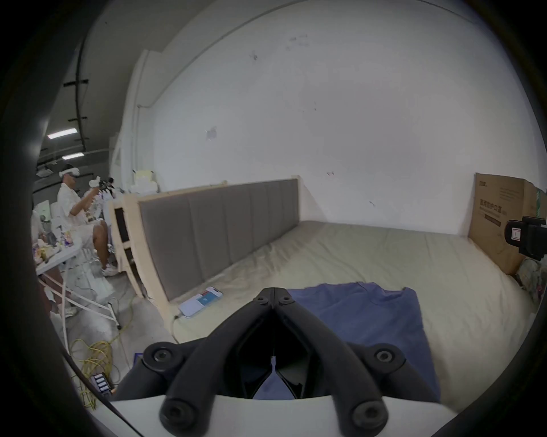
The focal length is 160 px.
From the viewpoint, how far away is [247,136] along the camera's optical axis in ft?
4.857

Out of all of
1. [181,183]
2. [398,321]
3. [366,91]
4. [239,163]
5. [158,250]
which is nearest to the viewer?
[398,321]

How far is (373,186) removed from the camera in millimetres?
1024

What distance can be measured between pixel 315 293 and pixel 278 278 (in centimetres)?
16.1

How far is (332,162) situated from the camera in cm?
114.4

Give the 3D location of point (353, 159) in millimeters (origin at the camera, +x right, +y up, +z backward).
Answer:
(587, 443, -1055)

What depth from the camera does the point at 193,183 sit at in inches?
84.26

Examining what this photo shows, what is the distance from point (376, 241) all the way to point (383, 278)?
370 millimetres

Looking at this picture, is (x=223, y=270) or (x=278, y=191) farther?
(x=278, y=191)

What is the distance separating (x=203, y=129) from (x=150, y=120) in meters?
2.721

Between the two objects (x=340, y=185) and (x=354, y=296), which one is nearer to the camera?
(x=354, y=296)

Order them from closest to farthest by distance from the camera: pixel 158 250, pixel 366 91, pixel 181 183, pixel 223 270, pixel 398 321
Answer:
pixel 398 321 → pixel 158 250 → pixel 223 270 → pixel 366 91 → pixel 181 183

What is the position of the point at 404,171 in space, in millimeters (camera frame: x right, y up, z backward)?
(928, 336, -867)

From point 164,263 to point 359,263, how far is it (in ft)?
2.475

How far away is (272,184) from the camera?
0.947 m

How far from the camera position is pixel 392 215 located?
3.248ft

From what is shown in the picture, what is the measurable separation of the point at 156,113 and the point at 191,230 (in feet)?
13.245

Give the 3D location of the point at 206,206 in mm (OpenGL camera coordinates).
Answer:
(-251, 46, -572)

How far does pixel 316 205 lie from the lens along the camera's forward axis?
1305 millimetres

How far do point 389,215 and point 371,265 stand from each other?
64.4cm

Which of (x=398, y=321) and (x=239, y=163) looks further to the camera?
(x=239, y=163)

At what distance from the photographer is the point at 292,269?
64.1 centimetres

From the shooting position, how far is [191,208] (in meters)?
0.514
